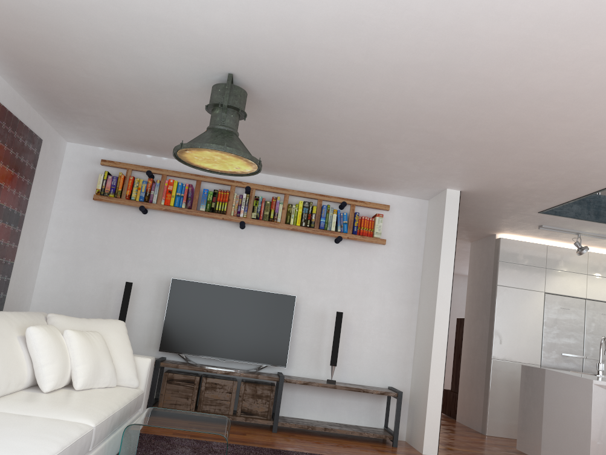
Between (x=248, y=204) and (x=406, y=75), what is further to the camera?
(x=248, y=204)

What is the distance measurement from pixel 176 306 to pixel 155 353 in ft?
1.76

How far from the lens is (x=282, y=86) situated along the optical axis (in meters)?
3.54

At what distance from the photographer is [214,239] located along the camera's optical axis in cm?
552

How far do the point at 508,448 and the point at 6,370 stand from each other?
510 centimetres

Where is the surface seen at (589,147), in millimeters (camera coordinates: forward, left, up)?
(3828, -2049, 568)

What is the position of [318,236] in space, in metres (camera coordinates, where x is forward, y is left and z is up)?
(5.64, -0.17, -0.09)

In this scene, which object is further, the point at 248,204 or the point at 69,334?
the point at 248,204

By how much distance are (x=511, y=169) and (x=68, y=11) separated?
3.47 m

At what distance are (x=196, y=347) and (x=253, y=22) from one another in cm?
330

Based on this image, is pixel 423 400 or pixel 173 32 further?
pixel 423 400

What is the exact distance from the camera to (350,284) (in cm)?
559

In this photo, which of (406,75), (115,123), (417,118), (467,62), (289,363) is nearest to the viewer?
(467,62)

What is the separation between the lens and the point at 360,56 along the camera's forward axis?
301 centimetres

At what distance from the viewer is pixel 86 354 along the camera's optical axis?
133 inches

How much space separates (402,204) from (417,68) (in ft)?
9.35

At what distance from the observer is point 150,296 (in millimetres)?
5358

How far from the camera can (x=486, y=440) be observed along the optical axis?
6079mm

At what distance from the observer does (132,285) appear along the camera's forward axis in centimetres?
536

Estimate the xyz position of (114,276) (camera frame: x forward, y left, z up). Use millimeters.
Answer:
(5353, 1881, -492)

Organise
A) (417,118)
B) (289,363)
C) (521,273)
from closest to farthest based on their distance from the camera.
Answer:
1. (417,118)
2. (289,363)
3. (521,273)

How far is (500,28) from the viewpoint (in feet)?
8.44

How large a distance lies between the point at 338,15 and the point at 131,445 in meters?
2.65
